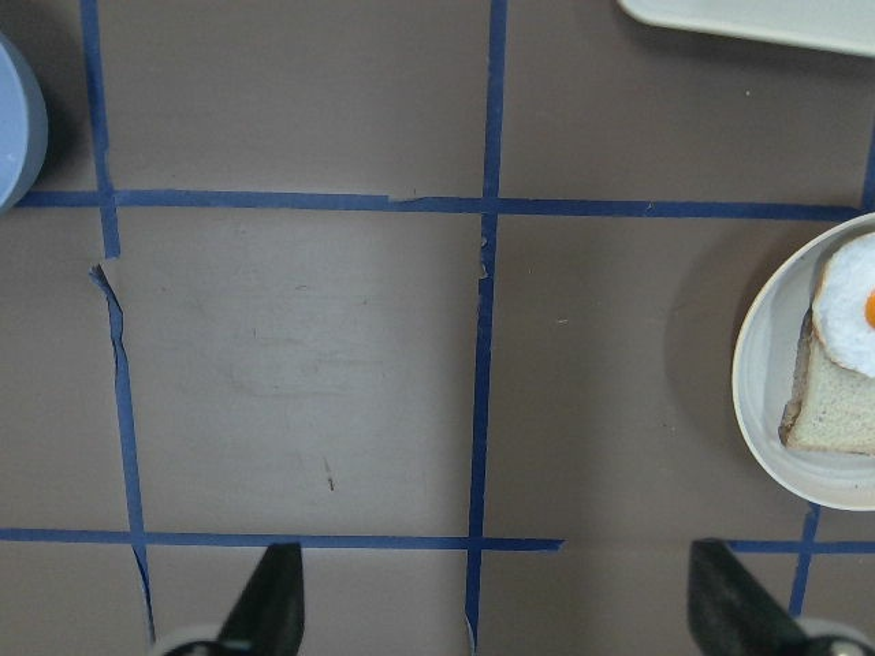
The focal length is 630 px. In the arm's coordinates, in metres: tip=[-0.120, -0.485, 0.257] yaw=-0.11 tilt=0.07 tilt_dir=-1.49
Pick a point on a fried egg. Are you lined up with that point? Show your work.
Fried egg: at (842, 308)
Where the gripper would land: (456, 343)
Gap right in the image ≈ 0.238 m
Gap up in the image ≈ 0.023 m
Image right, in the arm's axes = (cos(yaw), sin(yaw)) = (cos(-0.11), sin(-0.11)) = (0.994, -0.110)
Image up, in the arm's axes = (-sin(yaw), cos(yaw)) = (0.110, 0.994)
Move = gap right × image right + gap up × image up = 0.238 × (0.994, -0.110) + 0.023 × (0.110, 0.994) = (0.239, -0.003) m
New position = tip + move = (-0.120, -0.485) + (0.239, -0.003) = (0.119, -0.488) m
Length of the move = √(0.239² + (-0.003)²) = 0.239 m
Lined up (within 0.02 m)? 0.239 ≥ 0.02, so no
